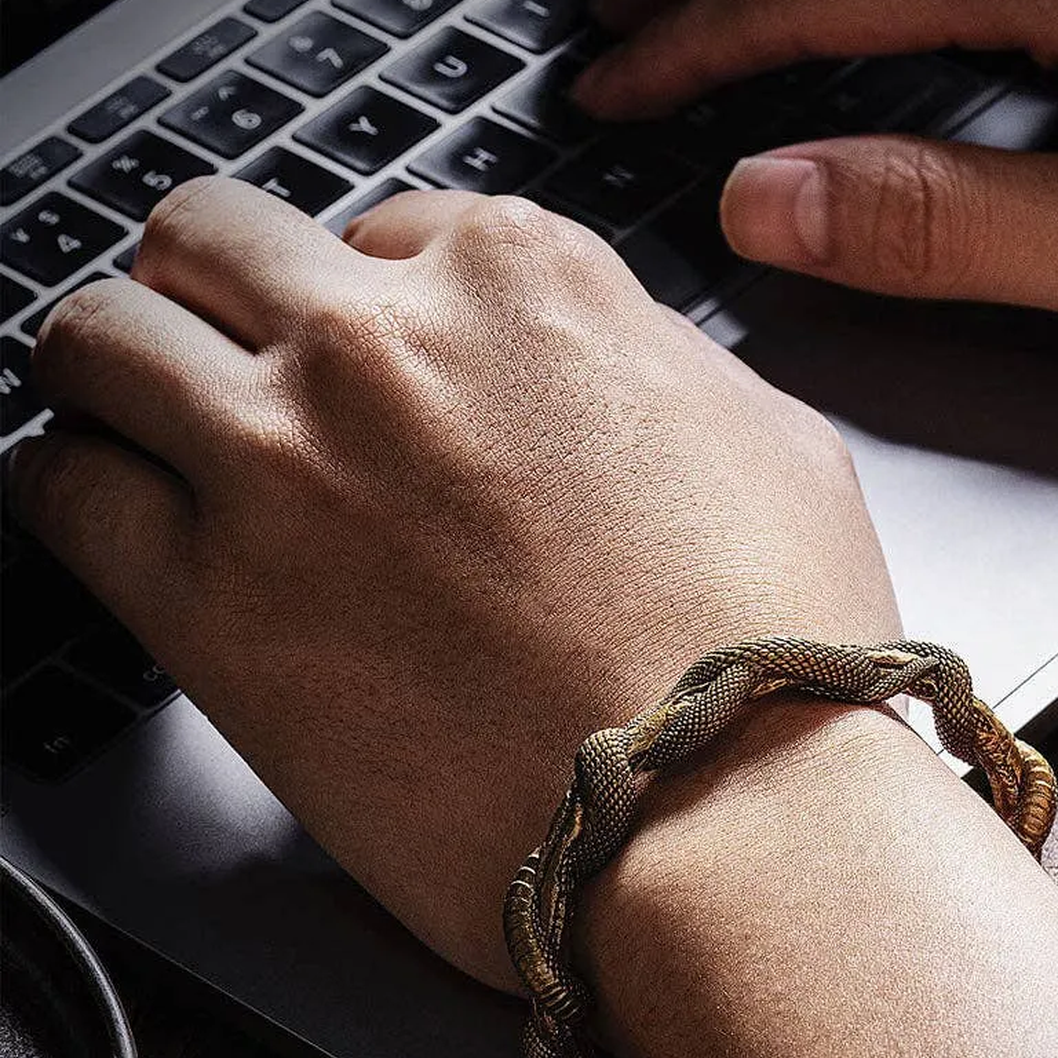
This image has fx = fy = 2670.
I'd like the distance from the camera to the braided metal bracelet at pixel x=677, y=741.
11.3 in
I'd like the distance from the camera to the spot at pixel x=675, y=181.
14.5 in
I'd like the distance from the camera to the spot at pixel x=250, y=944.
11.7 in
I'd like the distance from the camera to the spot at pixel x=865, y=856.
11.1 in
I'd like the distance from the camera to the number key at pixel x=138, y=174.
14.1 in
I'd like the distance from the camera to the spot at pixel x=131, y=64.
14.5 in
